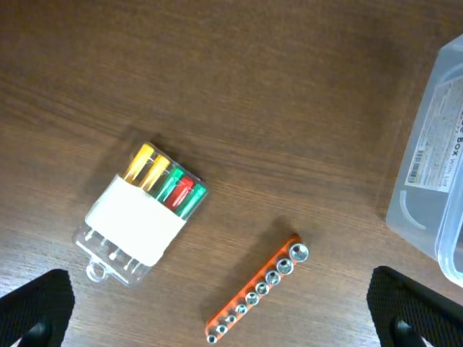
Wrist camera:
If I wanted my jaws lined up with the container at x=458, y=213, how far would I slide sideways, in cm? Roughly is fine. 13 cm to the right.
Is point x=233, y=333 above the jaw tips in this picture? No.
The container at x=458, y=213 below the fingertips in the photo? No.
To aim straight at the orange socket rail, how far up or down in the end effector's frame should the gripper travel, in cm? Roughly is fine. 16 cm down.
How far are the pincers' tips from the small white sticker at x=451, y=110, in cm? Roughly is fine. Around 21 cm.
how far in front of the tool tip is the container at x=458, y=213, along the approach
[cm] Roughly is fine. Around 8 cm.
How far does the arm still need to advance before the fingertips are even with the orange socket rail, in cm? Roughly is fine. Around 12 cm.
